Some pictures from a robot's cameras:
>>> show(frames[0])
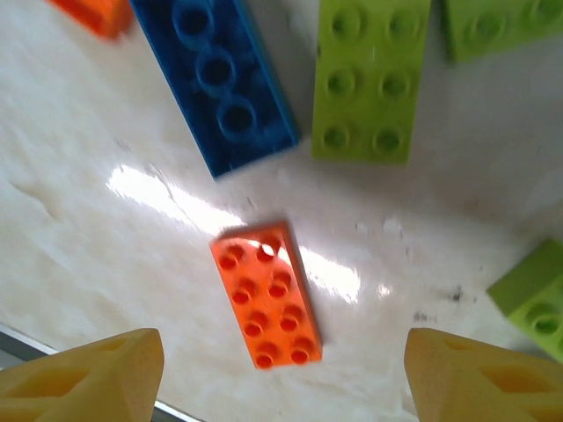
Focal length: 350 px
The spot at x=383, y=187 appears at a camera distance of 13.3 cm.
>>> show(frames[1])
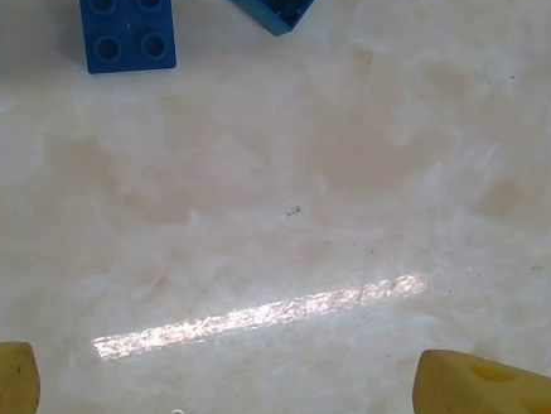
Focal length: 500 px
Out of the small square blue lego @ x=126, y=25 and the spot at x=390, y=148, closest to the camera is the small square blue lego @ x=126, y=25.
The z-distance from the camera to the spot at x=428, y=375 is 9.4 cm.
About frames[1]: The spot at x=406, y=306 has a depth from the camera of 24.9 cm.
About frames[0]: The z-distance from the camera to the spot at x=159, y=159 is 14.4 cm.
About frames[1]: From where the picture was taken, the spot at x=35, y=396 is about 9.1 cm away.
